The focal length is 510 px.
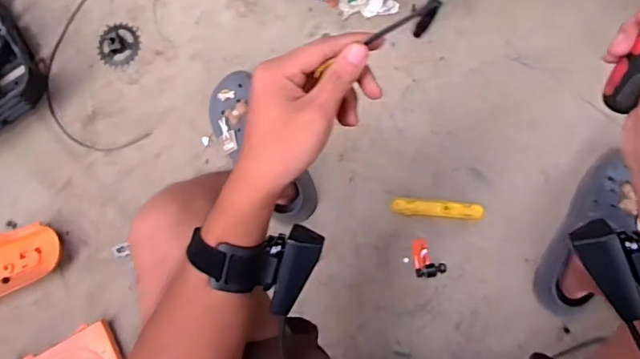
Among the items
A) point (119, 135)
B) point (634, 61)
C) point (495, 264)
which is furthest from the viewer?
point (119, 135)

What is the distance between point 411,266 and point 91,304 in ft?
1.87

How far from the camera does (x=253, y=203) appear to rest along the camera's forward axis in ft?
1.19

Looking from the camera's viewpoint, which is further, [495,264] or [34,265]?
[34,265]

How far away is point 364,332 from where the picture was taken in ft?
2.77

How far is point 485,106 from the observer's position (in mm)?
863

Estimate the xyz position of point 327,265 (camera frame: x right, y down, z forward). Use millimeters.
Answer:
(13, 149, 874)

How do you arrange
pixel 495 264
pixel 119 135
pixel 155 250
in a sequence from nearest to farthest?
pixel 155 250 < pixel 495 264 < pixel 119 135

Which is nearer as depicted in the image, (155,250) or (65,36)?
(155,250)

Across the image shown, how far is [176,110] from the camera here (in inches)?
36.67

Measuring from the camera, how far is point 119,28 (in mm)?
958

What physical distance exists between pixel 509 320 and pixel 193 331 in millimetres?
598

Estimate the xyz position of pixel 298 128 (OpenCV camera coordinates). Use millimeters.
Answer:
(-15, -35, 350)

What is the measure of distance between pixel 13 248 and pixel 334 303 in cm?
60.0

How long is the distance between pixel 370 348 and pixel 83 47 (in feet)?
2.50

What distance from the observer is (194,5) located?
3.097ft

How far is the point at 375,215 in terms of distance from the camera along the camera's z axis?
2.846 feet

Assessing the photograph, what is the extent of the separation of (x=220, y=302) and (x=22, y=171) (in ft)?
2.49

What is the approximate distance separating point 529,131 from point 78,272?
0.83 meters

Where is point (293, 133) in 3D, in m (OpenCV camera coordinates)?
(-0.019, -0.032, 0.351)

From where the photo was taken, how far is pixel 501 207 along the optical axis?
0.82 m

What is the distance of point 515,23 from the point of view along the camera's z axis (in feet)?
2.81
